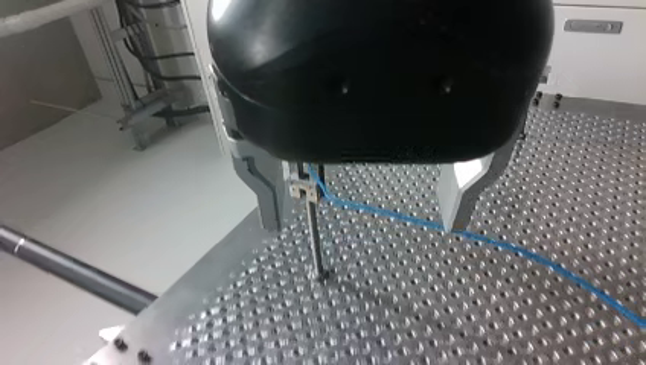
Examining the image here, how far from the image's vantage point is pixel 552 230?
50.0 cm

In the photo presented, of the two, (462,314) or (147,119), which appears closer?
(462,314)

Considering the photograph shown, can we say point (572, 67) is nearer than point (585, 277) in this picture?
No

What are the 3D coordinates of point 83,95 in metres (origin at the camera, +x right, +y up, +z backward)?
(-1.375, 0.572, -2.608)

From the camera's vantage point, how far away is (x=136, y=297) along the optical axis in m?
0.508

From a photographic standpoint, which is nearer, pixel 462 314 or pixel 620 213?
pixel 462 314

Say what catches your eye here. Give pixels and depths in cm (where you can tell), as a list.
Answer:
- cable (404,218)
- clip (305,189): 40.1 cm
- thin post (314,234): 43.8 cm

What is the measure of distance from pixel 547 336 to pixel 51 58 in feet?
8.932

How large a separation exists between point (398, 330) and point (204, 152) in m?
1.779

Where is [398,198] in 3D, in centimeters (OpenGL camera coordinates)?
(8.7, -0.2, -57.0)

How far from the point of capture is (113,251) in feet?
5.222

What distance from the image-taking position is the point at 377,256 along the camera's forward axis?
1.607 feet

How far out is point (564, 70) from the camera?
1.115 meters

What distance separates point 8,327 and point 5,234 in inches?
38.37

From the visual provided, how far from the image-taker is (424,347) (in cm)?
39.7

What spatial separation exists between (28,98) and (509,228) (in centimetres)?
259.0

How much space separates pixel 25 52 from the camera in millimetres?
2295

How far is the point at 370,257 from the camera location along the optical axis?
1.605 ft
